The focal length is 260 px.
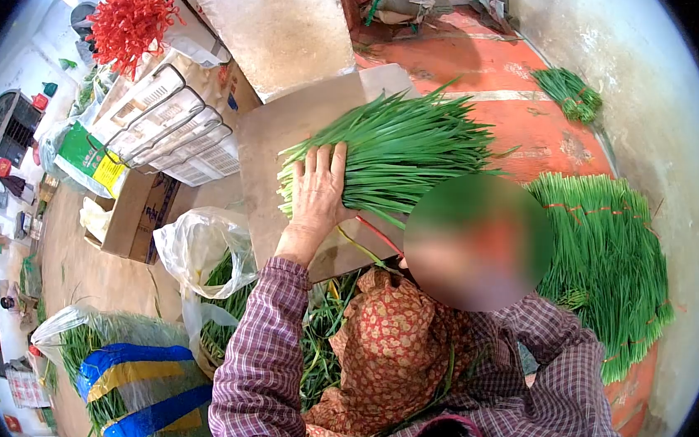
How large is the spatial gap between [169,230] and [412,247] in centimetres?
41.5

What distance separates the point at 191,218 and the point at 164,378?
0.43 m

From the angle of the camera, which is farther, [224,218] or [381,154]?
[224,218]

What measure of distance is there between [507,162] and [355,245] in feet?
2.33

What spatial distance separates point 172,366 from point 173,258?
0.36 m

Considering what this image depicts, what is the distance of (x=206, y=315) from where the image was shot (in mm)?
595

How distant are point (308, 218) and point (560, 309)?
1.326 feet

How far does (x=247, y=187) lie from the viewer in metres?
0.48

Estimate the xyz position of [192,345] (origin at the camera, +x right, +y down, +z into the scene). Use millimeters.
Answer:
(-453, 362, 569)

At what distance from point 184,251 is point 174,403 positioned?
40.1 cm

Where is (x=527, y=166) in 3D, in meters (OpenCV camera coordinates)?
(0.659, -0.202, 0.764)

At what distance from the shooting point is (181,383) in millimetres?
465

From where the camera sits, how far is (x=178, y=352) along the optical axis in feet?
1.80

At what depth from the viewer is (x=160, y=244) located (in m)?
0.39

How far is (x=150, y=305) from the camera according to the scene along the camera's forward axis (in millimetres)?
858

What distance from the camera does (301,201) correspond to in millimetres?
354

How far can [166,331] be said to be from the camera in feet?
1.92

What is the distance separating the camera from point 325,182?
1.168 ft

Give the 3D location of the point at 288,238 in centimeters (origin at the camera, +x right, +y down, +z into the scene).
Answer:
(-7.9, 2.6, 32.7)

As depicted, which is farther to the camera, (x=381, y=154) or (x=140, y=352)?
(x=140, y=352)
